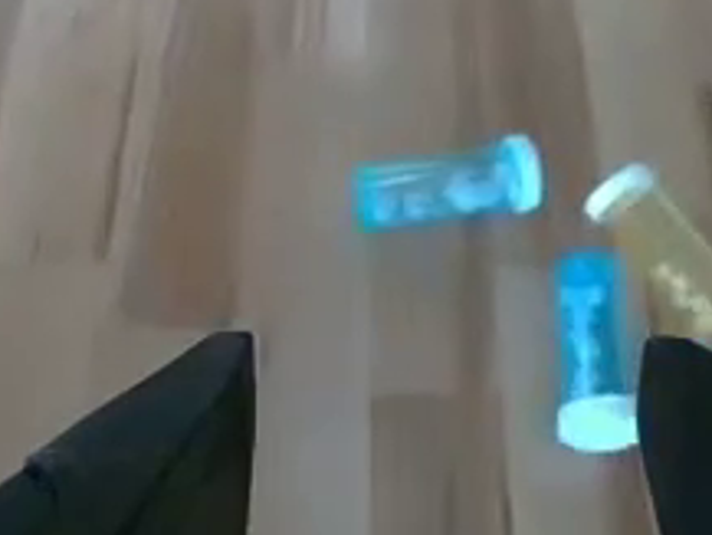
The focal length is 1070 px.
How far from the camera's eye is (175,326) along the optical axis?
1.146ft

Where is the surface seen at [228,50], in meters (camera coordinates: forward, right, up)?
(0.410, -0.050, 0.084)

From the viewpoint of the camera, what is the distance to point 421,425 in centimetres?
34.1

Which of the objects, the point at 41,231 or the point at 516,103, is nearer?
the point at 41,231

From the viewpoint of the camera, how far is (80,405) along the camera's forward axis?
332 mm

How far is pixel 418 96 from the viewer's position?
0.408 meters

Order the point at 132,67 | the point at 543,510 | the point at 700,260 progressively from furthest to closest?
the point at 132,67
the point at 700,260
the point at 543,510

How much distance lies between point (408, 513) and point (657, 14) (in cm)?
24.4

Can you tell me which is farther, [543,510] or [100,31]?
[100,31]

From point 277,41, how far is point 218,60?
2.5cm

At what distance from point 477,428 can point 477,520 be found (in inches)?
1.16

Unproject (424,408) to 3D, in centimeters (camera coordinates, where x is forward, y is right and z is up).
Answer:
(34.5, 2.2, -4.5)

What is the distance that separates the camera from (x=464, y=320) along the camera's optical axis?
0.362 metres

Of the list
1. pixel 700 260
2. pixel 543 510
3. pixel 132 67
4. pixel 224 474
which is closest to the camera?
pixel 224 474

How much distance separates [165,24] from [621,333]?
210 mm

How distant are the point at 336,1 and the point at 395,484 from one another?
201mm

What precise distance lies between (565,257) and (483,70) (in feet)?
0.314

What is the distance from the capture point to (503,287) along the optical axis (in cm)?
36.9

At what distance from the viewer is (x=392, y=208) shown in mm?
370

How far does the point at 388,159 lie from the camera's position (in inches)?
15.43

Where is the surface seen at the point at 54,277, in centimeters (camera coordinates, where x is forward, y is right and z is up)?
(35.4, -10.0, -0.3)

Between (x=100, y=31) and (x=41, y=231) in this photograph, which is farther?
(x=100, y=31)

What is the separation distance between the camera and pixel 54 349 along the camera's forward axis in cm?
34.1
